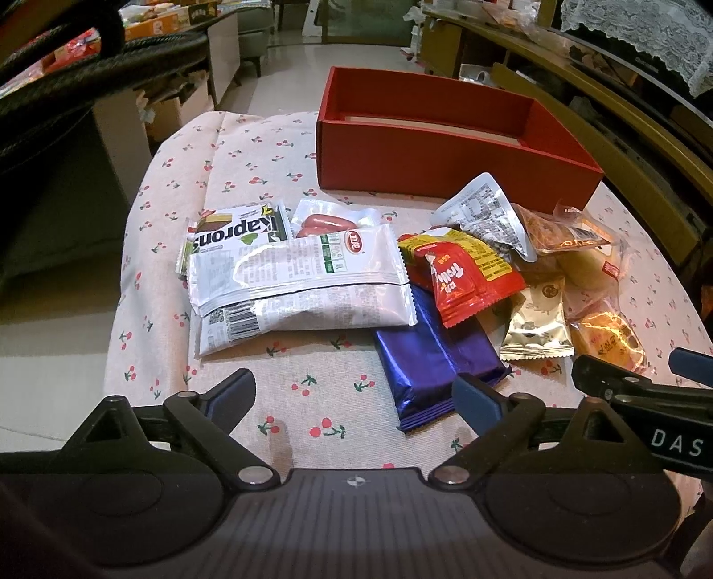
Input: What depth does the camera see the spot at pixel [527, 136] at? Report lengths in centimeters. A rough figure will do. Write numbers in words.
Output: Thirty-eight centimetres.
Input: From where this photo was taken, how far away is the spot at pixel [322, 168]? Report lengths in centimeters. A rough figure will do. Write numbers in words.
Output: Twenty-seven centimetres.
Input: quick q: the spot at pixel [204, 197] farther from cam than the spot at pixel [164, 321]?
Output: Yes.
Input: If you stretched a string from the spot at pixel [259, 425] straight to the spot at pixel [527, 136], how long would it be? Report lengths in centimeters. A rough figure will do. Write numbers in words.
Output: Forty-seven centimetres.
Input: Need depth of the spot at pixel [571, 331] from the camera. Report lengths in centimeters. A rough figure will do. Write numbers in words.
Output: Twenty-one centimetres.
